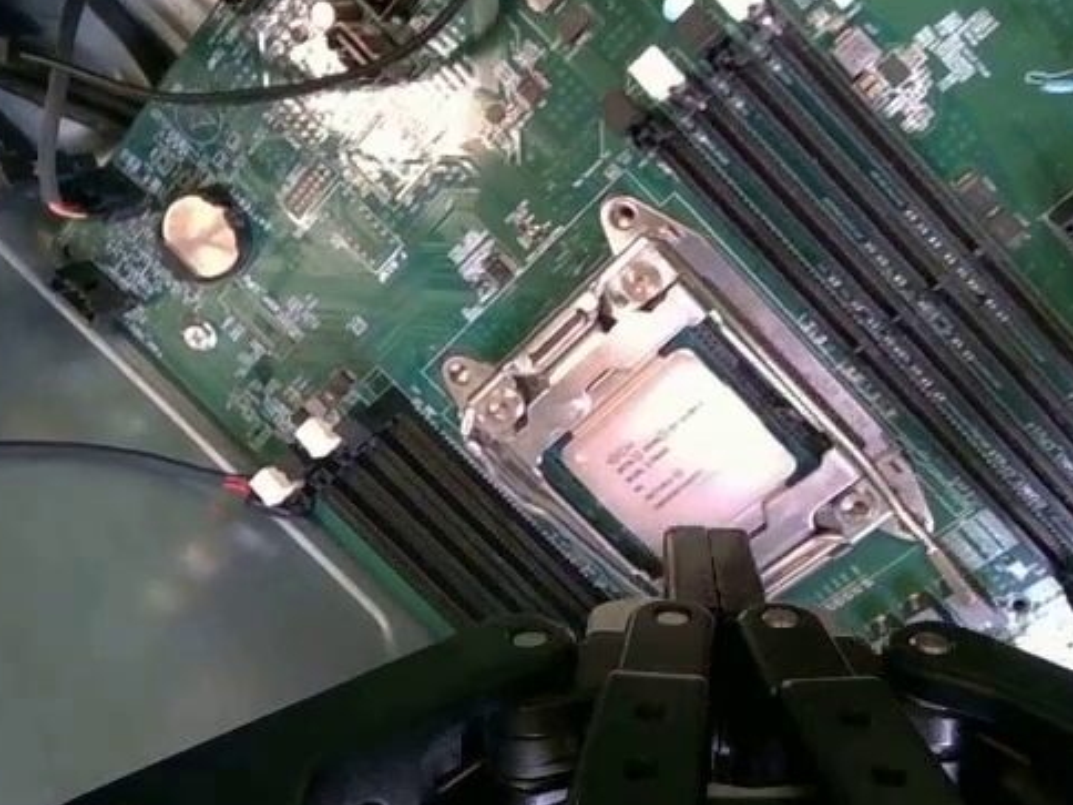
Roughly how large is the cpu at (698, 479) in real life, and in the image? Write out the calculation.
True span ~ 4.2 cm
Edges: (619, 395), (742, 526)
Span in pixels = sqrt((742 - 619)**2 + (526 - 395)**2) = 180 px
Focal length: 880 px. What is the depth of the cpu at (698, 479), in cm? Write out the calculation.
Depth = focal length * true span / span in pixels = 880 * 4.2 / 180 = 20.5 cm
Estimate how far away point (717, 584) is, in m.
0.13
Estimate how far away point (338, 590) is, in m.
0.23
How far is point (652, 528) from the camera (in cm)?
20.4
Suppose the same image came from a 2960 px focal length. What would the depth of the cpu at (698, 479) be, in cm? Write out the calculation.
Depth = focal length * true span / span in pixels = 2960 * 4.2 / 180 = 69.1 cm
